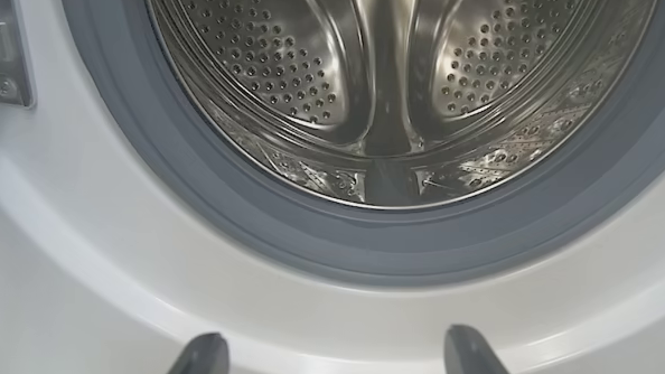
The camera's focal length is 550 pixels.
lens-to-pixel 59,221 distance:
315 mm
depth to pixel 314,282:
347 mm
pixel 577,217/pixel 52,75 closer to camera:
pixel 52,75
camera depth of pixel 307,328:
364 mm
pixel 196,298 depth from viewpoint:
348 mm
